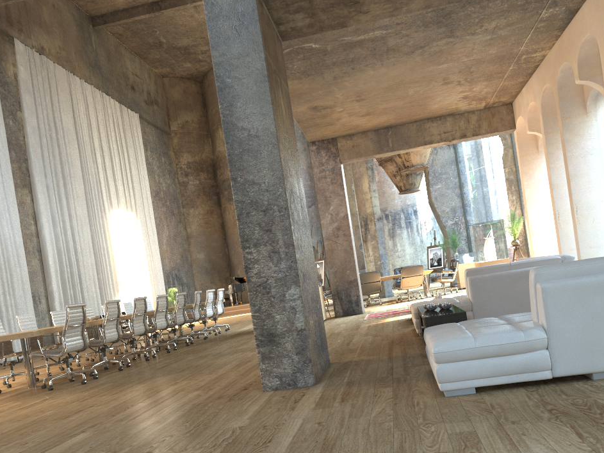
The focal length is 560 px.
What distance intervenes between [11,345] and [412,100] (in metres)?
7.95

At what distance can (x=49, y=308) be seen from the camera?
1532 cm

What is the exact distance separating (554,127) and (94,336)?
28.2 feet

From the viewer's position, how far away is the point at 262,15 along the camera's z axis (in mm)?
4945

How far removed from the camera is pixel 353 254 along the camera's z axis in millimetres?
12184

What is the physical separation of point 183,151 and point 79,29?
815 centimetres

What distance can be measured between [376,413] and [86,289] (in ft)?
51.0

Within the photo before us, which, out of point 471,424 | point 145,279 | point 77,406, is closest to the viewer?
point 471,424

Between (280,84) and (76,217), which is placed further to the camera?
(76,217)

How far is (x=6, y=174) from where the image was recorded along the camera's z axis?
14.5 meters

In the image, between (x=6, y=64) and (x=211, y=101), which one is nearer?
(x=6, y=64)

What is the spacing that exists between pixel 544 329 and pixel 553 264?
42 centimetres

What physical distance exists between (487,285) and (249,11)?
395cm

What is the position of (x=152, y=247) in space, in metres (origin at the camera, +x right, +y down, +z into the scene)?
(-5.93, 0.83, 22.46)

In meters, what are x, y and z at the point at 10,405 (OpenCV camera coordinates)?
(-3.18, 1.95, 5.95)

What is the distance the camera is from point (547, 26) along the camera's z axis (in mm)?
8189

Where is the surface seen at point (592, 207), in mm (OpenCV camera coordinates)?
(4497, -280, 8813)

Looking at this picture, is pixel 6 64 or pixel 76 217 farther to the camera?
pixel 76 217

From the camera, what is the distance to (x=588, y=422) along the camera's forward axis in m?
2.51

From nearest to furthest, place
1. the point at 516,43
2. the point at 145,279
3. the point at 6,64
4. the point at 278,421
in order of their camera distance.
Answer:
the point at 278,421 < the point at 516,43 < the point at 6,64 < the point at 145,279

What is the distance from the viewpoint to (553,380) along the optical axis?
342 centimetres

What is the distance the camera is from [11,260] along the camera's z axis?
45.7 ft

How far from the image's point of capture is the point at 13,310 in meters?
13.6
